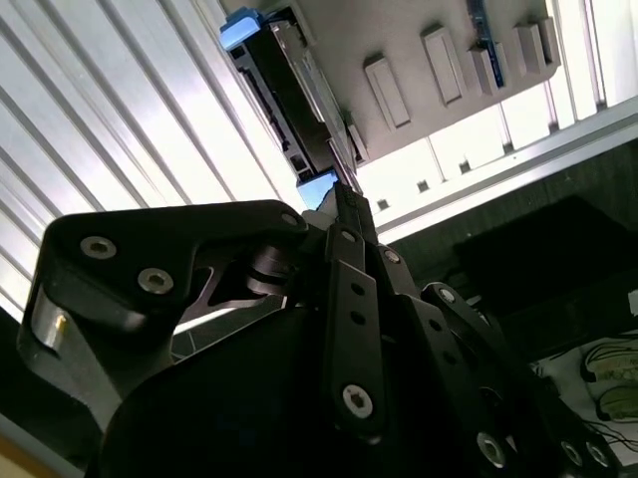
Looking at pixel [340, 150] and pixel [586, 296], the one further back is pixel [586, 296].
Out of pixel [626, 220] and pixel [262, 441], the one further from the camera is pixel [626, 220].
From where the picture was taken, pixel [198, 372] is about 6.8 centimeters away.
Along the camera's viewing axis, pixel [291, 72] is 16.9 centimeters out.
